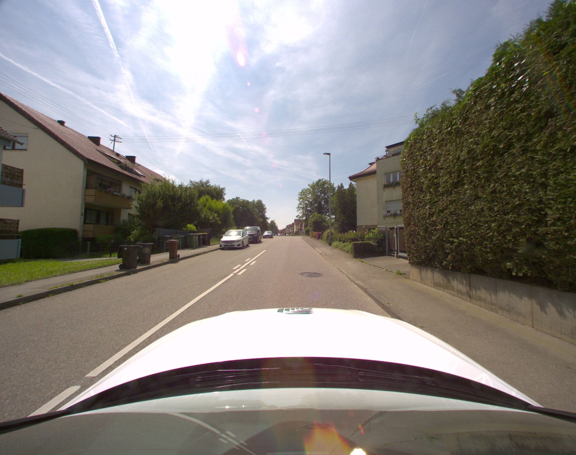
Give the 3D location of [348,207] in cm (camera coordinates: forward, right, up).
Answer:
(4400, 1150, 383)

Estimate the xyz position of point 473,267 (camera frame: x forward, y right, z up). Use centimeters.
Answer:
(390, 329, -74)

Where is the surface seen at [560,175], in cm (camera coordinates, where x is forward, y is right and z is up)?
(230, 287, 53)

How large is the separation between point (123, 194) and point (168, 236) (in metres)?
7.82

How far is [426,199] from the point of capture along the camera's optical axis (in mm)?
4689

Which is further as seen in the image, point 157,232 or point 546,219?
point 157,232

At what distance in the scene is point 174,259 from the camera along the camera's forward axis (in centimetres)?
1075

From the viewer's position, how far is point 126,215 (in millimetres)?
20725

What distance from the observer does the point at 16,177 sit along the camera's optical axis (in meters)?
11.1

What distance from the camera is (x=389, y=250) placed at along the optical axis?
11.6 meters

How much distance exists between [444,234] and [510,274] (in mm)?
1129

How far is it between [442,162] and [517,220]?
5.46 ft

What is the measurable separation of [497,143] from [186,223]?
2081cm

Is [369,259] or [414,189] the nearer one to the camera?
[414,189]

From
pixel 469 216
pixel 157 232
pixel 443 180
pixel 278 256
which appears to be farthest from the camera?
pixel 157 232

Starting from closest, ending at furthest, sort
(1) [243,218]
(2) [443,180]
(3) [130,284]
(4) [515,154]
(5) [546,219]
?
(5) [546,219] → (4) [515,154] → (2) [443,180] → (3) [130,284] → (1) [243,218]

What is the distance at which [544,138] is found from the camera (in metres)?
2.43

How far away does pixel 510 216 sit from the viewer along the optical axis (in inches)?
113

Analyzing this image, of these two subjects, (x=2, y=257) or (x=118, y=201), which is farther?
(x=118, y=201)

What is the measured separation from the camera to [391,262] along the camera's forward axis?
8808 millimetres

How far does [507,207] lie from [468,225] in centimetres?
73

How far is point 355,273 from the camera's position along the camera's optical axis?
686 cm

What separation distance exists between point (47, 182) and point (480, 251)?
25.0 metres
